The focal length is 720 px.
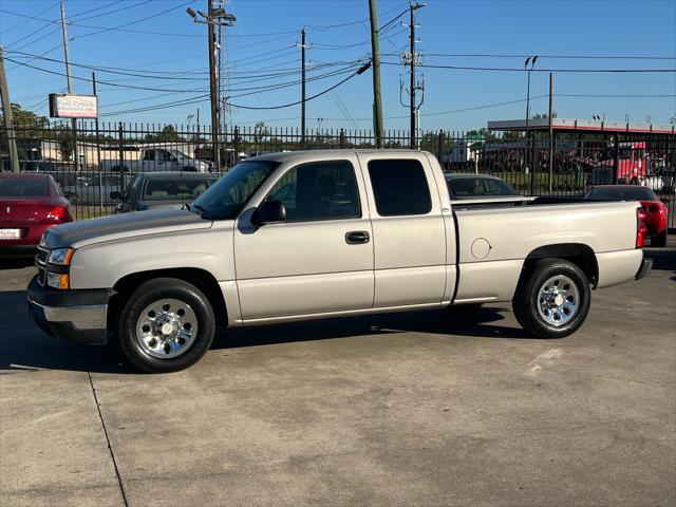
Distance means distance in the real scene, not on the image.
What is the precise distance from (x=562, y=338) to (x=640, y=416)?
218 cm

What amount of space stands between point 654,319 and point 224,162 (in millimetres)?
16336

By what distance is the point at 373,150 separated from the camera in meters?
6.82

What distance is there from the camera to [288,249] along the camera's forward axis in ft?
20.3

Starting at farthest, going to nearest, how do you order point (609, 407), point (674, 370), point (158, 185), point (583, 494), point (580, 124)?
1. point (580, 124)
2. point (158, 185)
3. point (674, 370)
4. point (609, 407)
5. point (583, 494)

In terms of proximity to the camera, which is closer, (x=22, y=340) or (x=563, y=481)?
(x=563, y=481)

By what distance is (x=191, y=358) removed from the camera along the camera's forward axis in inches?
240

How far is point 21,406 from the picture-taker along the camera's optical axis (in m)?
5.32

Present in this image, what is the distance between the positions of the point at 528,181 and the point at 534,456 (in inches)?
831

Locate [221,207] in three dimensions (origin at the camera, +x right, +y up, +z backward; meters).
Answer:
(-1.04, 0.41, -6.47)

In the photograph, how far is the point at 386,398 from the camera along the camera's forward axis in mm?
5508

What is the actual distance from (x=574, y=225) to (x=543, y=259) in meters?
0.45

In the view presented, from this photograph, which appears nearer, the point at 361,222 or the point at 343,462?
the point at 343,462

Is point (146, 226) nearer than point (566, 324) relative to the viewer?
Yes

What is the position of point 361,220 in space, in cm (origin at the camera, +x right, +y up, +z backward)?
(21, 30, -644)

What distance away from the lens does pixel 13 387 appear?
18.9 ft

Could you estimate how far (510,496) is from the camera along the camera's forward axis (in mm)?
3932

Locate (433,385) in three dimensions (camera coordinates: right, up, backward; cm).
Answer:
(77, -106, -584)

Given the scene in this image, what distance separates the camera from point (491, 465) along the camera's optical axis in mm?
4336

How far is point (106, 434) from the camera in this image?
4793 mm

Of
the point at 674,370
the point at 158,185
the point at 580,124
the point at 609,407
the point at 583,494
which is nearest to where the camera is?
the point at 583,494

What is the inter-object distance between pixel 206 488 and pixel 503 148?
54.1 ft

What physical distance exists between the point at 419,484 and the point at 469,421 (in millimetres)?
1067
